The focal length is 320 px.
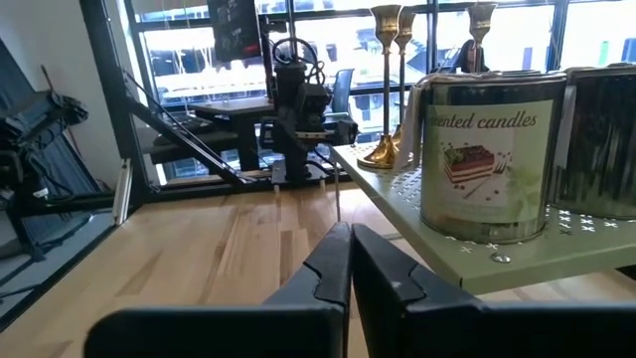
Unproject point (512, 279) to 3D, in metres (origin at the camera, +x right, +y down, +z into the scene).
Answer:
(0.096, 0.052, 0.163)

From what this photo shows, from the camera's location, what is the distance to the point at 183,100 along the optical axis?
3.362 m

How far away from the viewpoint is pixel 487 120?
0.169 meters

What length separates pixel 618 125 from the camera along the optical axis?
0.197m

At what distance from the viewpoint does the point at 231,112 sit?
1.209 meters

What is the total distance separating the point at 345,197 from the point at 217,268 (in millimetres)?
312

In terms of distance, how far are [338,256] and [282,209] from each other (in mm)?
582

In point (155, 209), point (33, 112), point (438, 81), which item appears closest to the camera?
point (438, 81)

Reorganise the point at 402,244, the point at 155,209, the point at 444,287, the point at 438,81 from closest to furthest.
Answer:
the point at 444,287, the point at 438,81, the point at 402,244, the point at 155,209

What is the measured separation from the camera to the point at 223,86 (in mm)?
3368

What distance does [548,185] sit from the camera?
186 mm

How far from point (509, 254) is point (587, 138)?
0.335 ft

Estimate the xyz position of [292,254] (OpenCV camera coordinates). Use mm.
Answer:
(-48, 114, 487)

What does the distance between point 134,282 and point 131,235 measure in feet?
0.577

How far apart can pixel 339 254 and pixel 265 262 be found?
1.364 ft

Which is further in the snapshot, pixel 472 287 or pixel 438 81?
pixel 438 81

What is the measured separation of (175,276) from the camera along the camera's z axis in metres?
0.450

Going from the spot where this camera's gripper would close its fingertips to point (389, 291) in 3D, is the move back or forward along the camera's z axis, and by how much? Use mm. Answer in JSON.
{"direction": "back", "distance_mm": 44}

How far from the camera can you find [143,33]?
10.172ft

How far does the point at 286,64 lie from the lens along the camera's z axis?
615 mm

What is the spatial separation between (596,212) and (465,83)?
0.435 feet

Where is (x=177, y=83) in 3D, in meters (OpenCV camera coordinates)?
(-1.514, -0.983, 3.290)

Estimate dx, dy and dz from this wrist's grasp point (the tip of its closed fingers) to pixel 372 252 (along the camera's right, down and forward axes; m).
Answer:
(0.001, 0.000, -0.028)

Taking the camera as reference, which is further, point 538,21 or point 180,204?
point 538,21

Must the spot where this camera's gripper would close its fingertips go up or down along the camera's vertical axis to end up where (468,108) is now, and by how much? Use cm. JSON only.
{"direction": "up", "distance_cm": 5.6}

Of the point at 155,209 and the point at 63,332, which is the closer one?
the point at 63,332

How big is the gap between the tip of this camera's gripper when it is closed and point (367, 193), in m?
0.200
